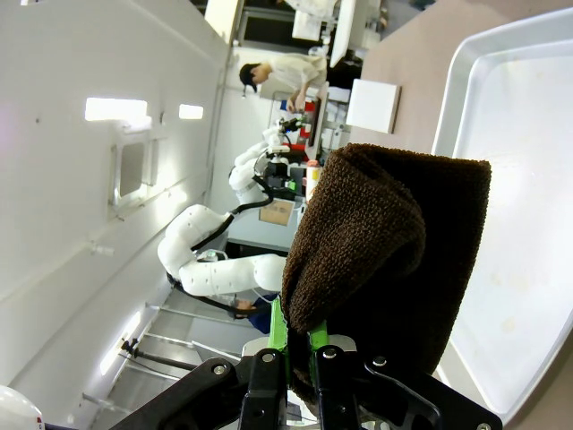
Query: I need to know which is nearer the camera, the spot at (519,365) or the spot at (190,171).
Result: the spot at (519,365)
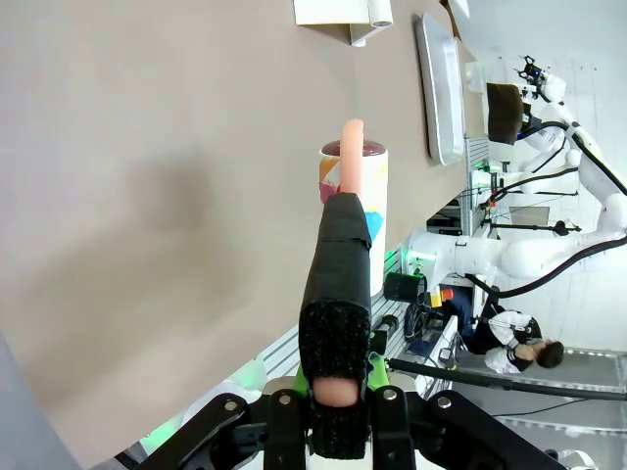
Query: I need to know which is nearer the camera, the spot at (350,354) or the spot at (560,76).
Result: the spot at (350,354)
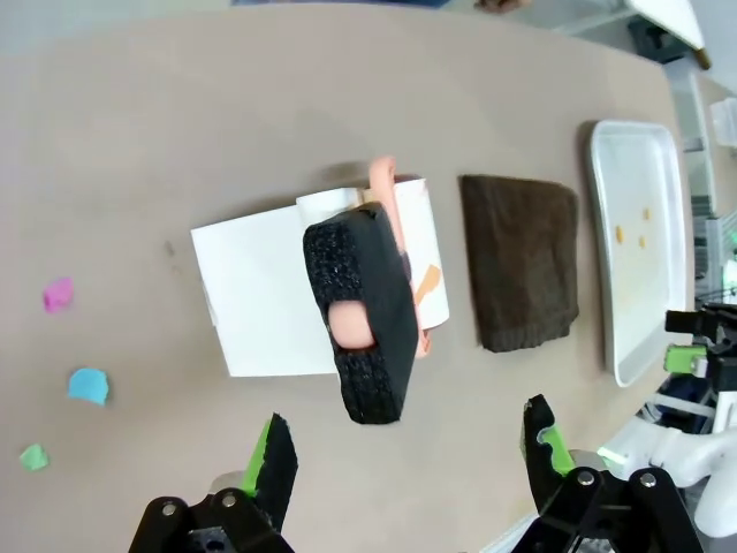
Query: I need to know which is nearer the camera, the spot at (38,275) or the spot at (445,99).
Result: the spot at (38,275)
